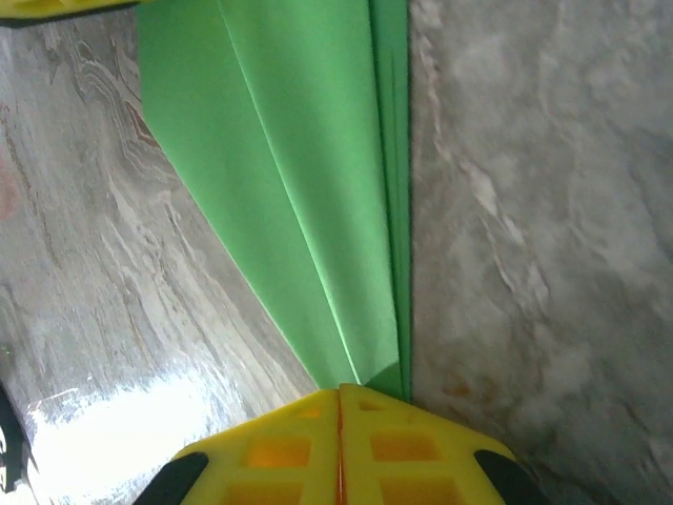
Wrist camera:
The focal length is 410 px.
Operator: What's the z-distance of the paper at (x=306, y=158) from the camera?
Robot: Roughly 91 mm from the viewpoint.
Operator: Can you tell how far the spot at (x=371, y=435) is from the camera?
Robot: I'd say 70 mm.
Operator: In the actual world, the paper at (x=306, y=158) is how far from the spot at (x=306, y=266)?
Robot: Around 25 mm.
